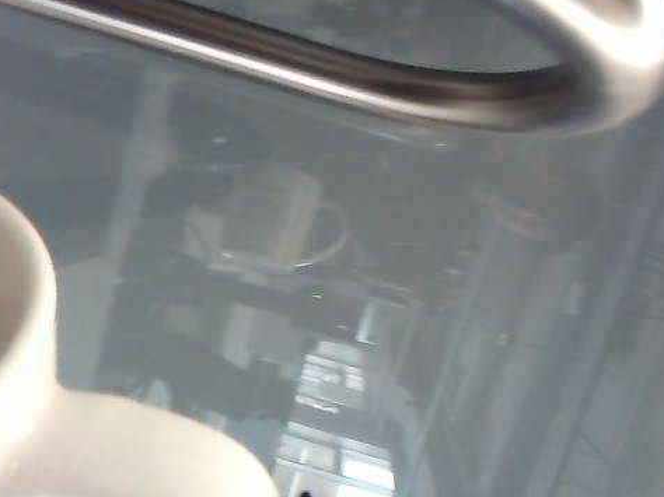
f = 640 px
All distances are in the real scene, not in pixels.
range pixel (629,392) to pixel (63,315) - 13.1 inches
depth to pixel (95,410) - 3.1 inches
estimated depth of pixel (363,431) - 14.9 inches
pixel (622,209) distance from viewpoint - 13.6 inches
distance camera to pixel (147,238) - 14.3 inches
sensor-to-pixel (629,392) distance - 14.4 inches
